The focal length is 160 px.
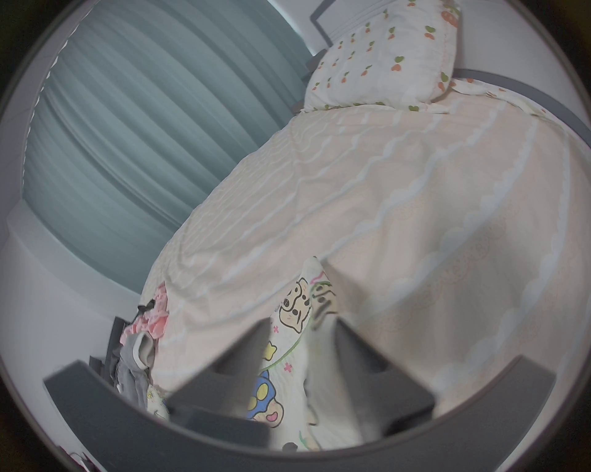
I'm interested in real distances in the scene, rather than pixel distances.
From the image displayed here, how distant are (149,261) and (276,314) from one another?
2.044 metres

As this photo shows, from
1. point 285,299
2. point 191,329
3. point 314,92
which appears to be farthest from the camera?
point 314,92

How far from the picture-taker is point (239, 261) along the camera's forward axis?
0.257 metres

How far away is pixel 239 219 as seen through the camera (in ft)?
1.183

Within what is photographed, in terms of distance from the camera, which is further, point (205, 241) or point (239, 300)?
point (205, 241)

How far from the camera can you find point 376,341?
95 mm

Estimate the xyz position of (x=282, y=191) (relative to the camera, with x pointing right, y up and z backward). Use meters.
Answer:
(-0.026, 0.087, -0.305)

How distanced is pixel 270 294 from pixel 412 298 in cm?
14.3

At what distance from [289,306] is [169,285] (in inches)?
20.91

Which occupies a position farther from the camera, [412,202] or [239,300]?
[239,300]

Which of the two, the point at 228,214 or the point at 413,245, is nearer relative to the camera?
the point at 413,245

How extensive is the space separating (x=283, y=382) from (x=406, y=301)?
11.9 cm

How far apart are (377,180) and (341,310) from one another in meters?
0.153

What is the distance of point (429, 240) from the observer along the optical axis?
0.354ft

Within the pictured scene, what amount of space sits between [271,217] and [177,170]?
119.8cm

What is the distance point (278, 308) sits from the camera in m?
0.158

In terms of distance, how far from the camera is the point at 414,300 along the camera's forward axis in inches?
3.73

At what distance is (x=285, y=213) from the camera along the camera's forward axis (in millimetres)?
255

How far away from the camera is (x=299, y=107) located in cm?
92.1

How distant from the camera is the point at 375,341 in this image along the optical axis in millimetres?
95

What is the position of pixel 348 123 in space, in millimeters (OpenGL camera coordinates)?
(122, 258, -309)

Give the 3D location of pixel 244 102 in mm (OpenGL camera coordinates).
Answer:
(-340, 891, -835)

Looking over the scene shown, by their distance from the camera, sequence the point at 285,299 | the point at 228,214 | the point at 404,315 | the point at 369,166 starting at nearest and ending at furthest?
the point at 404,315 < the point at 285,299 < the point at 369,166 < the point at 228,214
